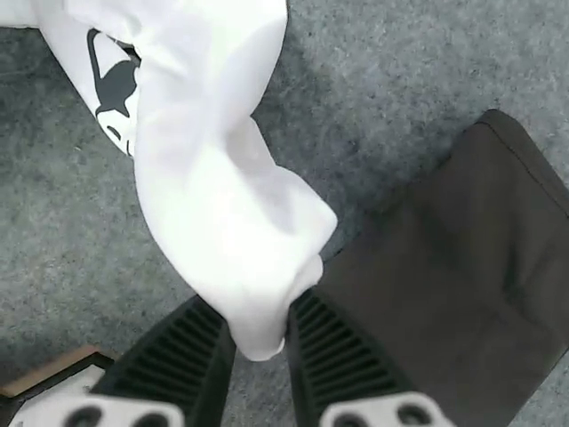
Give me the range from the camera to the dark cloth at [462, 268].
About 26.5 centimeters.
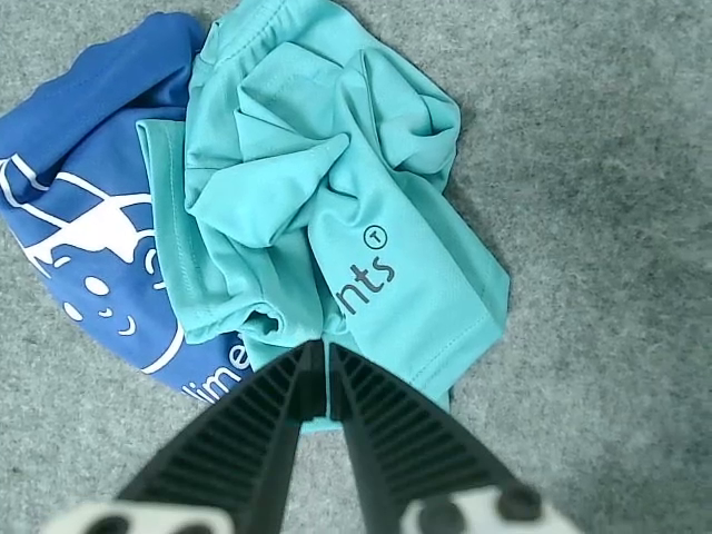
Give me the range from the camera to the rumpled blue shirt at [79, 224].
About 22.6 centimeters.
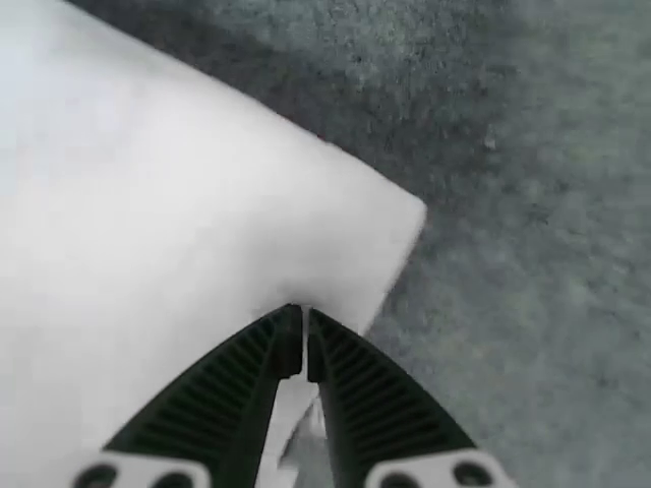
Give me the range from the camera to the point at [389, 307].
About 21.4 centimeters.
